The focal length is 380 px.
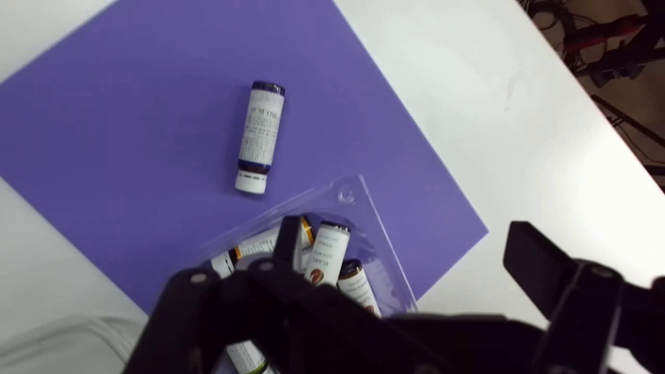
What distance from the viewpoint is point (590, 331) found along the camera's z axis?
8.4 cm

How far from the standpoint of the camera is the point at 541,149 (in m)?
0.360

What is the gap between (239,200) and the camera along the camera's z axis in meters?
0.294

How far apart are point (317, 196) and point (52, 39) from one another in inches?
8.22

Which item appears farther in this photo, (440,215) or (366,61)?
(440,215)

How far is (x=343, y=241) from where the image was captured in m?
0.289

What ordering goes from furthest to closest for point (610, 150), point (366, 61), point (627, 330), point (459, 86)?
point (610, 150) > point (459, 86) > point (366, 61) > point (627, 330)

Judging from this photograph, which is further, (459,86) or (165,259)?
(459,86)

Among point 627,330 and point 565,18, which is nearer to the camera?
point 627,330

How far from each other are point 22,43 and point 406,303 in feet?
1.106

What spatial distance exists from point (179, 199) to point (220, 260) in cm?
5.5

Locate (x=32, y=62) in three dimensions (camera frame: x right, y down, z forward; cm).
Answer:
(-19.8, -8.3, 25.0)

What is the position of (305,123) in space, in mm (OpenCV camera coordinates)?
(-23, -51, 300)

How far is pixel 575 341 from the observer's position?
79 millimetres

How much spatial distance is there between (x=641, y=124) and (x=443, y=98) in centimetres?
162.7

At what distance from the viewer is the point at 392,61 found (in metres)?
0.312

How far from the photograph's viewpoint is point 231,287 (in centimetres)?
11.3

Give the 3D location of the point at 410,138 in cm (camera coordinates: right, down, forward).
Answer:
(6.4, -4.3, 32.4)

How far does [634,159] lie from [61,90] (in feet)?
1.676

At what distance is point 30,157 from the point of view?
256 mm

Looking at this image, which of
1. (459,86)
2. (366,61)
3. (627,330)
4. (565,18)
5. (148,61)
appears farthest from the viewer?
(565,18)

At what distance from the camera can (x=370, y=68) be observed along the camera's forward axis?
30.8 centimetres

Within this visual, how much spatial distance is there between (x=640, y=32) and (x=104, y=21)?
1.544m
